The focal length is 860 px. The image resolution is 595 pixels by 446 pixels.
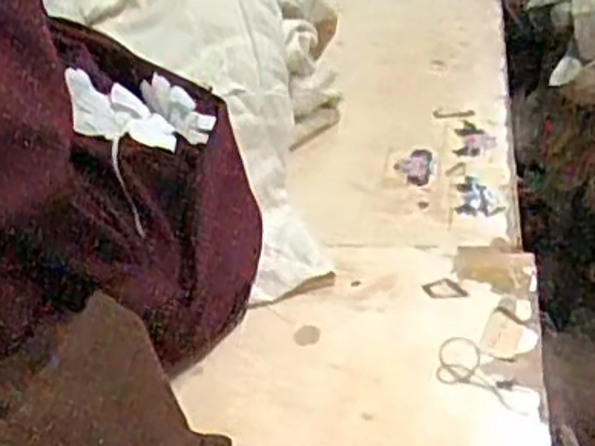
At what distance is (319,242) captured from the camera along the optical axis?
2.176 feet

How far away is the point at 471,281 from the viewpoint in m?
0.615

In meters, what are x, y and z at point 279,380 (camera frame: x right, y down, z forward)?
(-0.012, 0.103, 0.556)

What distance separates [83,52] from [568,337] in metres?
1.289

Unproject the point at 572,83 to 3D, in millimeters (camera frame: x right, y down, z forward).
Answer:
(392, -198, 1263)

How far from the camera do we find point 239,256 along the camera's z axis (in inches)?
24.59

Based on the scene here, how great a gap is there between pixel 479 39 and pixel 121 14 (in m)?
0.455

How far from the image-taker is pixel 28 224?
0.550m

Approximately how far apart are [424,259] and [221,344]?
6.55 inches

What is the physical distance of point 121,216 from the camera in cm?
57.9

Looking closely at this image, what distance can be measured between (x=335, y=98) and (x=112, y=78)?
26.6 cm

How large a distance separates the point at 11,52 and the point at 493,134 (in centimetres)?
44.0

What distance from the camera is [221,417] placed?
53.0 centimetres

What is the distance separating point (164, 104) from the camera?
0.651 m

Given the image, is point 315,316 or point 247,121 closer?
point 315,316

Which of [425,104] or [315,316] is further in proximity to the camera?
[425,104]

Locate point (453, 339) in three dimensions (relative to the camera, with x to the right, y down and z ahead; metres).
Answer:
(0.101, 0.077, 0.565)

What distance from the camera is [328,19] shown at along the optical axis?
84.8 centimetres

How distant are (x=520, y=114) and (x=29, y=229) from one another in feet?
3.451

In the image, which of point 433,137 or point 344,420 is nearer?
point 344,420

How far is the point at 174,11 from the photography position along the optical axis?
2.457 ft

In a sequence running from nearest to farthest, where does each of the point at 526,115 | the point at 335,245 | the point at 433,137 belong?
the point at 335,245 < the point at 433,137 < the point at 526,115

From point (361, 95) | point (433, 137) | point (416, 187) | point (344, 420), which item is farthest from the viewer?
point (361, 95)
